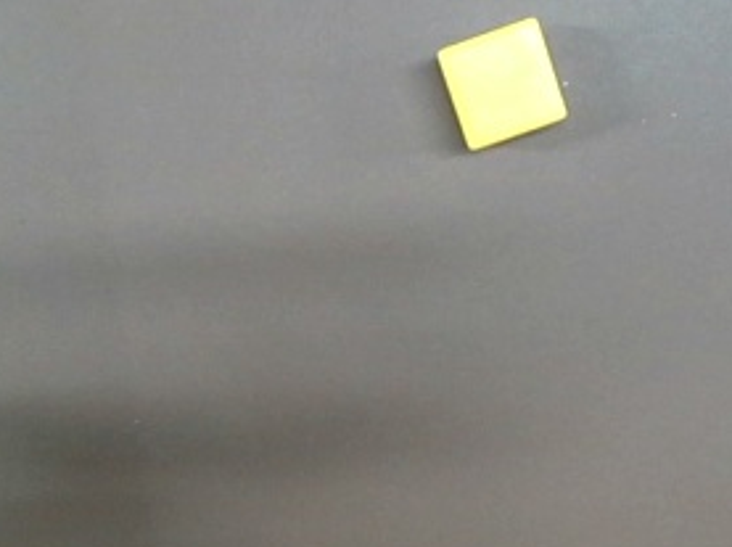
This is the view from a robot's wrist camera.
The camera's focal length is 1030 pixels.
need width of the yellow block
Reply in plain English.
Approximately 5 centimetres.
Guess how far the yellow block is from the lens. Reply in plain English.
Somewhere near 49 centimetres.
